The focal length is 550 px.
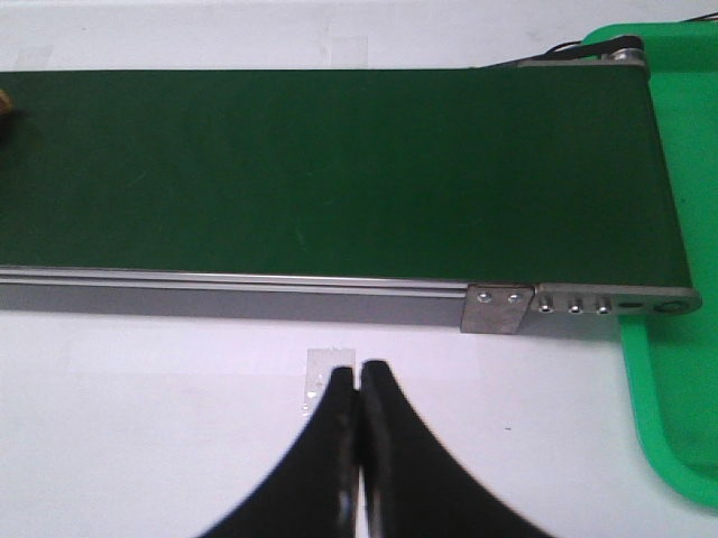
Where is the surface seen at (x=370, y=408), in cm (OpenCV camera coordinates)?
(0.3, 2.5, 9.2)

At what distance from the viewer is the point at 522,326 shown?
0.345 m

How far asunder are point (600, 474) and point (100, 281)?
29.8cm

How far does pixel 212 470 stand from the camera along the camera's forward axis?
32.1 centimetres

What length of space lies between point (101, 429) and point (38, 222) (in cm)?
12.8

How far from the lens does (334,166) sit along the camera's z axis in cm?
32.4

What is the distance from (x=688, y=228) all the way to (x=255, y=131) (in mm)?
284

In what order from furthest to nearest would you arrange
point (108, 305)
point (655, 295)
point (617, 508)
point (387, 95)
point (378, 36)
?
point (378, 36), point (108, 305), point (387, 95), point (617, 508), point (655, 295)

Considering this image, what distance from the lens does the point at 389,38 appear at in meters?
0.465

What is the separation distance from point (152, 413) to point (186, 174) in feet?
0.480

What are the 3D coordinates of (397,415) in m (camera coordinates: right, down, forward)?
(0.007, 0.026, 0.090)

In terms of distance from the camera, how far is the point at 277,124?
34.0 centimetres

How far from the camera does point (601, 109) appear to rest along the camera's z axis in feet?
1.073

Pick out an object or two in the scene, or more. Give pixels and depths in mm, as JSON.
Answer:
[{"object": "green tray", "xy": [673, 382], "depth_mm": 320}]

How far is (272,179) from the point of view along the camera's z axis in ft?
1.059

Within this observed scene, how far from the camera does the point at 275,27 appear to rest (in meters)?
0.483

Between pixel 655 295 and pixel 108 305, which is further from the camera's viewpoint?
pixel 108 305
